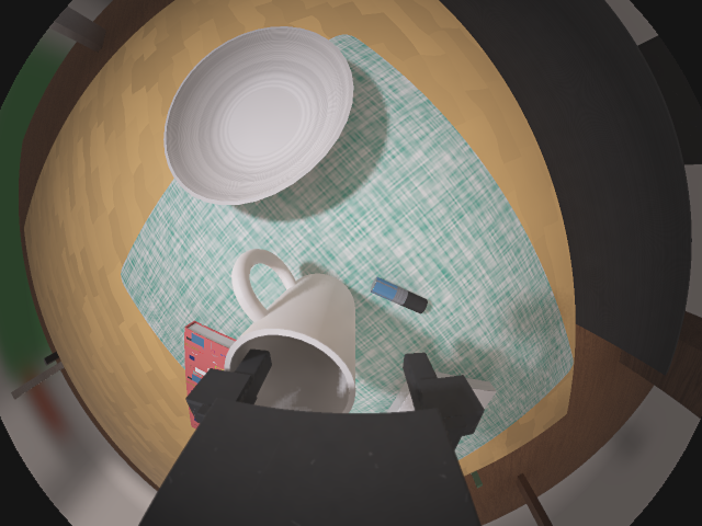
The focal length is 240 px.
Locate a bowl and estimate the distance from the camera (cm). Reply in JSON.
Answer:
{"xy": [257, 114], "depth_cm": 17.9}

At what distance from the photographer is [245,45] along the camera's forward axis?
0.449ft

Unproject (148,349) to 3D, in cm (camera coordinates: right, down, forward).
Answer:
(-27.9, 11.9, 23.0)

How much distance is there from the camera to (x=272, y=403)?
0.118 meters

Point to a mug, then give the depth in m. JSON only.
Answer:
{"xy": [308, 321], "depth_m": 0.107}

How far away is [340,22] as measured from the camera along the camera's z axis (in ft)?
0.535

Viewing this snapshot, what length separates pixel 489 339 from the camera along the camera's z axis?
8.48 inches

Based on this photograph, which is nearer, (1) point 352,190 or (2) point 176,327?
(1) point 352,190

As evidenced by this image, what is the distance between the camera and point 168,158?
0.478ft

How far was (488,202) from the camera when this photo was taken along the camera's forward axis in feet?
0.633

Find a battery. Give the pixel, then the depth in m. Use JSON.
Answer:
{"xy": [398, 295], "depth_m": 0.194}

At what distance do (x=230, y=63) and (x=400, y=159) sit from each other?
189mm

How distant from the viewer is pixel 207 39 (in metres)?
0.163

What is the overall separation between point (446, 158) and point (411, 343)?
0.578ft

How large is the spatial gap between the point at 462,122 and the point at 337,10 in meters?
0.195

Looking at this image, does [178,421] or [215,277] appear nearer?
[215,277]

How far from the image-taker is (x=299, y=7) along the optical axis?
6.20 inches

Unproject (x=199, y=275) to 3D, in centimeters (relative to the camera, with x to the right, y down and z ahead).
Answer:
(-15.5, 1.3, 20.9)

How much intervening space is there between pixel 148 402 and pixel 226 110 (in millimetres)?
452

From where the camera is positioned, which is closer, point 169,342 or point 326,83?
point 326,83
